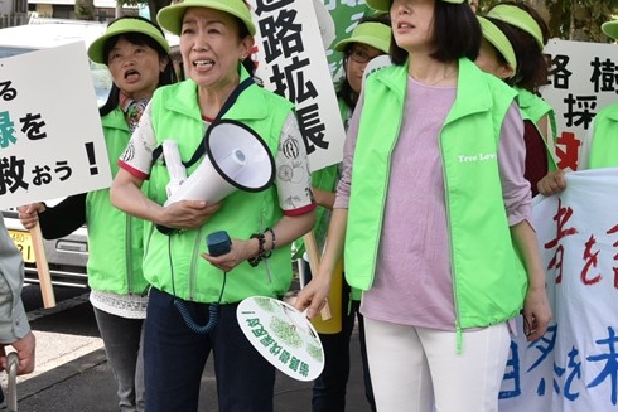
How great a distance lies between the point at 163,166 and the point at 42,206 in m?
0.83

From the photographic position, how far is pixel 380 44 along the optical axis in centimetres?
548

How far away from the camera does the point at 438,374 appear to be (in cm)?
405

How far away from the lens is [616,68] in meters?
6.67

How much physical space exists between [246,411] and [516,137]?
4.30ft

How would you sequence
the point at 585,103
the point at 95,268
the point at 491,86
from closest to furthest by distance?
the point at 491,86, the point at 95,268, the point at 585,103

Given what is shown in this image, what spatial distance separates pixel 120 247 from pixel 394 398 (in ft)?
4.24

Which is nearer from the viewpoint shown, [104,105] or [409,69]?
[409,69]

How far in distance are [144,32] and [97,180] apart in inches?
24.3

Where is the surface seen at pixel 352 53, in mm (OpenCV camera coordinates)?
(193, -684, 5733)

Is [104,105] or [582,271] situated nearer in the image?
[582,271]

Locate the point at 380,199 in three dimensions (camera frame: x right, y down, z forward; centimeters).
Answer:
(22, -2, 405)

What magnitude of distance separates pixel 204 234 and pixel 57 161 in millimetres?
1016

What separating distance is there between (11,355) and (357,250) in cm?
150

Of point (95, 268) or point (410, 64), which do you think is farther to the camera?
point (95, 268)

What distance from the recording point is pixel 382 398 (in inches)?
164

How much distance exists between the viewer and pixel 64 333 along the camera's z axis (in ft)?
29.5

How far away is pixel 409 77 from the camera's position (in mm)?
4104

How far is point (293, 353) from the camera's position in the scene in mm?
4071

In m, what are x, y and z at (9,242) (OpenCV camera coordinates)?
(-0.63, 0.08, 2.63)

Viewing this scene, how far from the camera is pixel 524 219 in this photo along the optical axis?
4.10 metres

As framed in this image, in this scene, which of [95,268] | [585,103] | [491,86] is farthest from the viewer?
[585,103]

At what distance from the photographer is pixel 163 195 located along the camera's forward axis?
452cm
